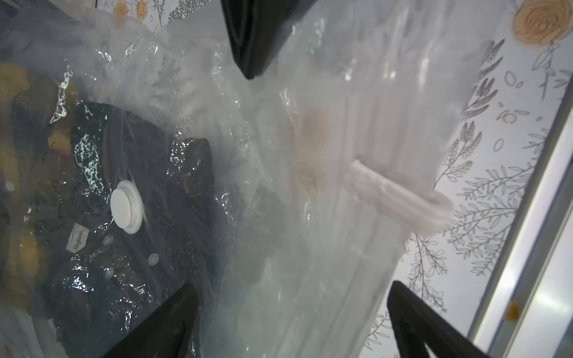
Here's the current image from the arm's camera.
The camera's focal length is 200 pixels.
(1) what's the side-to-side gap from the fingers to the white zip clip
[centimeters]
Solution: right 8.2 centimetres
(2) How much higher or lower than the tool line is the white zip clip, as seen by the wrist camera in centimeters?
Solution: up 0.8 centimetres
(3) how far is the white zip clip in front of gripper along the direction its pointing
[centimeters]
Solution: approx. 6.4 centimetres
